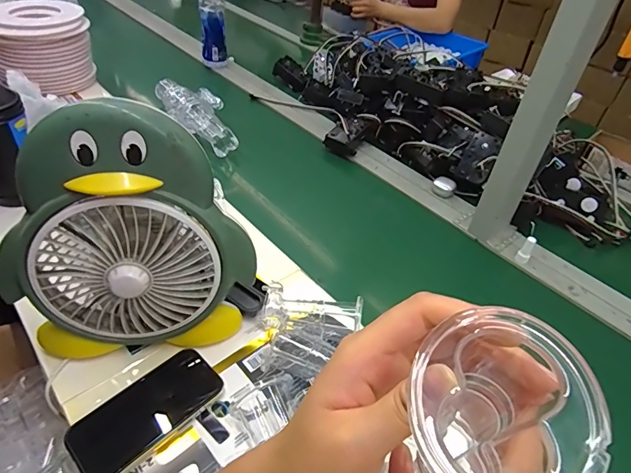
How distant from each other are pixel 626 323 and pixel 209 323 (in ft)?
2.035

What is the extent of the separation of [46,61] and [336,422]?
112.7 cm

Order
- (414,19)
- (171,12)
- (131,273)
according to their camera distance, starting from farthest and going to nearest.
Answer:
(171,12) > (414,19) > (131,273)

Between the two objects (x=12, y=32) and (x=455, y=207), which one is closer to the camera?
(x=455, y=207)

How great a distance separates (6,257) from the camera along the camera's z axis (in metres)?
0.435

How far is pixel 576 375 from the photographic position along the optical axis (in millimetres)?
156

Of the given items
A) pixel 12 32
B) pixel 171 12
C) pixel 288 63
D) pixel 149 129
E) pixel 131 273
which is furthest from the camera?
pixel 171 12

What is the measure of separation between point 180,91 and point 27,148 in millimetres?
610

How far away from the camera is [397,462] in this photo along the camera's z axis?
0.692 feet

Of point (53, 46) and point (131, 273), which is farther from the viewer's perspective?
point (53, 46)

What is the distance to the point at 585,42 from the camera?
0.543 metres

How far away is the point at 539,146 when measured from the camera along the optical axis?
2.142ft

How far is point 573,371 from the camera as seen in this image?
157 mm

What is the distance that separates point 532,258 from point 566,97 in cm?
26.7

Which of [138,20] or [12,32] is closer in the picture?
[12,32]

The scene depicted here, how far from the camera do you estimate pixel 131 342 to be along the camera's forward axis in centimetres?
51.1

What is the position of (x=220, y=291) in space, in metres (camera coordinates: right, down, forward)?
(-0.111, 0.064, 0.509)

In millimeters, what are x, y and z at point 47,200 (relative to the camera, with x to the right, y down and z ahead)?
(-249, -34, 404)

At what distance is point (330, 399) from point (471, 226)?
62.8 centimetres

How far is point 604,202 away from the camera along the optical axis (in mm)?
794

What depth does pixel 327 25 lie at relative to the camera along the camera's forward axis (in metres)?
1.452

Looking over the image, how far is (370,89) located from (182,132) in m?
0.734

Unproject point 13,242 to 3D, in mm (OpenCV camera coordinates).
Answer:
(-294, 5, 427)
